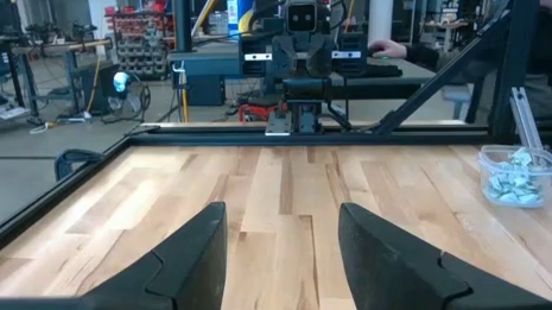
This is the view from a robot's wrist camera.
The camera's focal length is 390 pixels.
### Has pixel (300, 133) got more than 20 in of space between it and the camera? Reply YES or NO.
YES

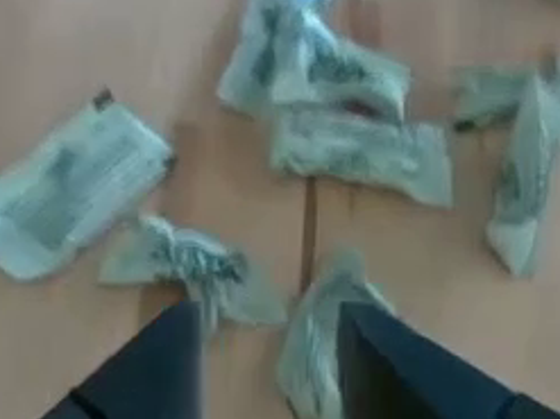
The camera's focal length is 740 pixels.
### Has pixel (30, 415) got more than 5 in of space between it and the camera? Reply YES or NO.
YES

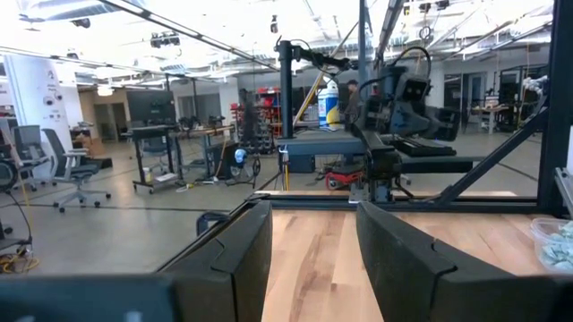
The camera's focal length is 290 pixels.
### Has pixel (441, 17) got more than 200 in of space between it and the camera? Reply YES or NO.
NO

